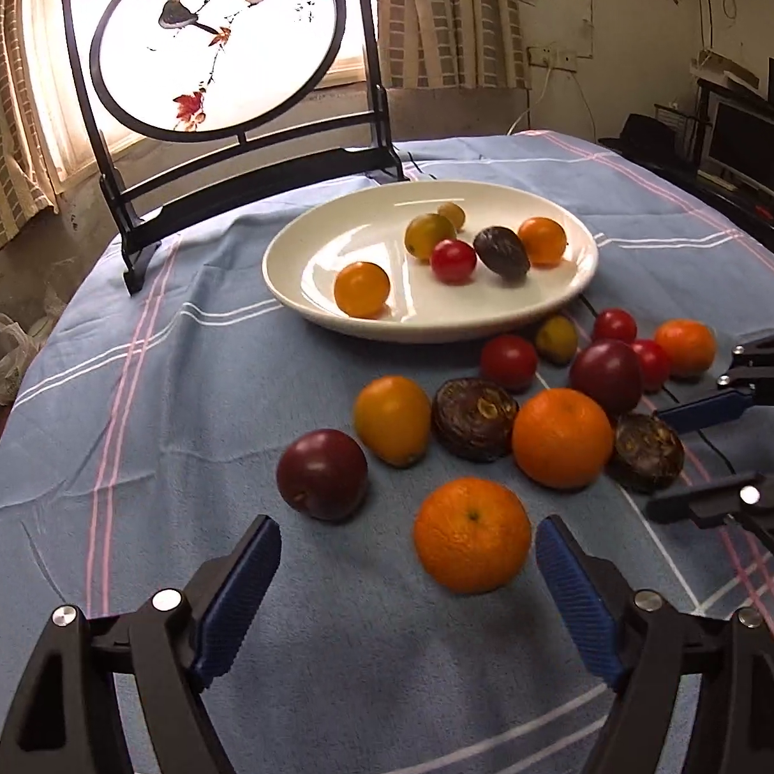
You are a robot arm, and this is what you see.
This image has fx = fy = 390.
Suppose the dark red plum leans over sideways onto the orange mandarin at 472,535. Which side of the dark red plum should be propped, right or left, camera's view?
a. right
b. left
a

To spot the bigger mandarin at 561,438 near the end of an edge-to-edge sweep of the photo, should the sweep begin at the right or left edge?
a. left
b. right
a

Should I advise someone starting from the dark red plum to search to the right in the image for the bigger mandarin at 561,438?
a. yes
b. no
a

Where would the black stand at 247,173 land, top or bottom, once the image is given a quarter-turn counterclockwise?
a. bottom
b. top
a

